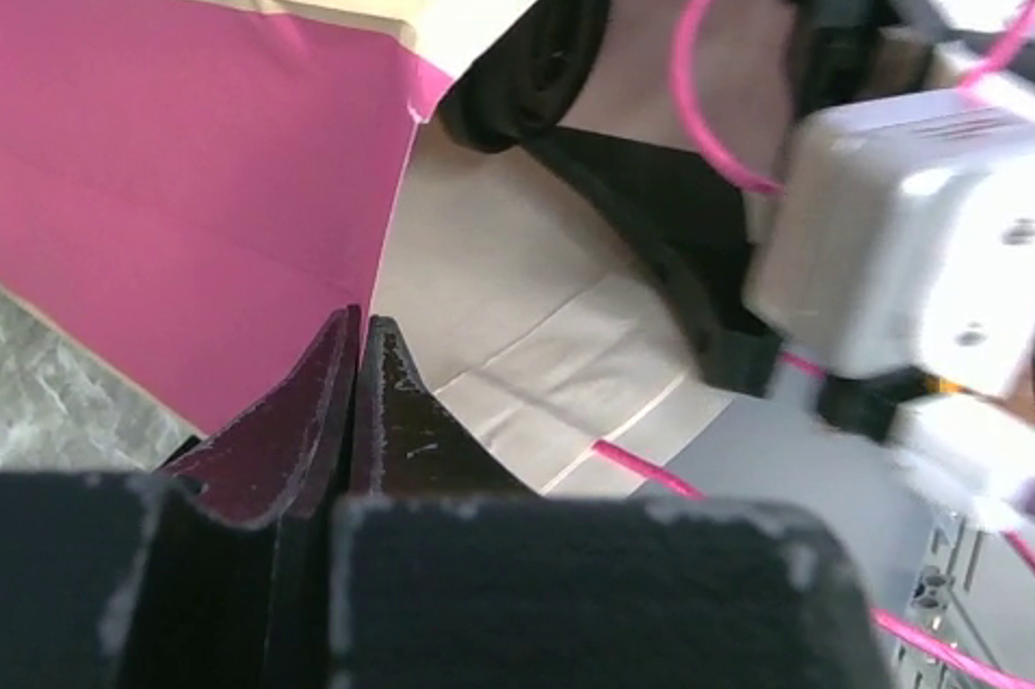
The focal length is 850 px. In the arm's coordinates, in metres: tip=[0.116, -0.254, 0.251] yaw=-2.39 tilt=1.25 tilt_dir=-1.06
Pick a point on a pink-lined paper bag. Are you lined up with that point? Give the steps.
Pink-lined paper bag: at (154, 87)
Where the gripper would land, going straight down: (230, 366)
Gap right in the image ≈ -0.034 m
Gap up in the image ≈ 0.048 m
Image right, in the arm's axes = (cos(yaw), sin(yaw)) = (cos(-2.39), sin(-2.39)) = (-0.731, -0.683)
Image up, in the arm's axes = (-sin(yaw), cos(yaw)) = (0.683, -0.731)
Move = gap right · image right + gap up · image up = -0.034 · (-0.731, -0.683) + 0.048 · (0.683, -0.731) = (0.058, -0.012) m
Target = tip + move = (0.116, -0.254) + (0.058, -0.012) = (0.174, -0.266) m
Distance to move = √(0.058² + (-0.012)²) = 0.059 m
Lined up (within 0.02 m)? 0.059 ≥ 0.02, so no
